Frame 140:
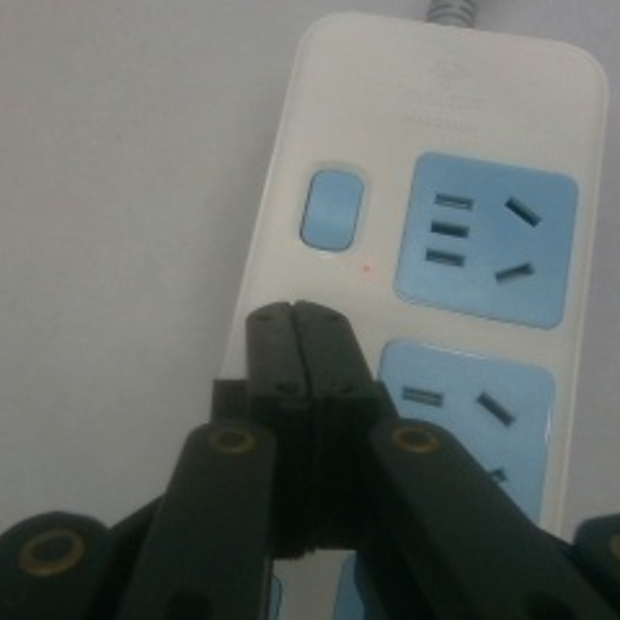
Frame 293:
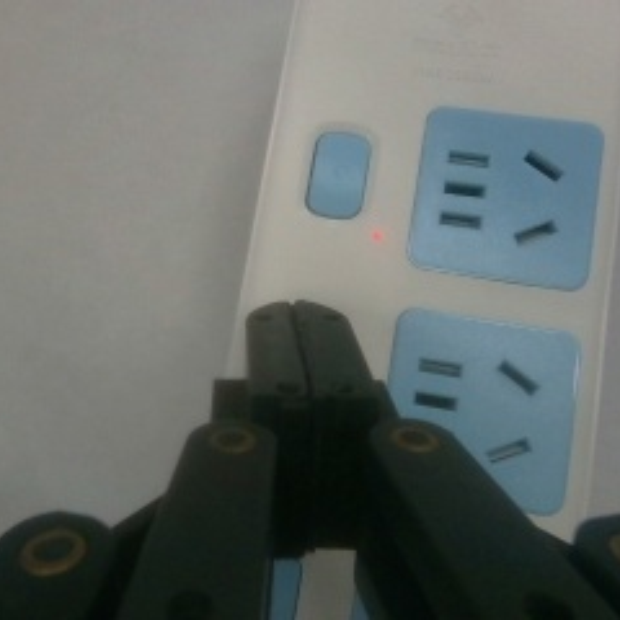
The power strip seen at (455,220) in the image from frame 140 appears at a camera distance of 5 inches.
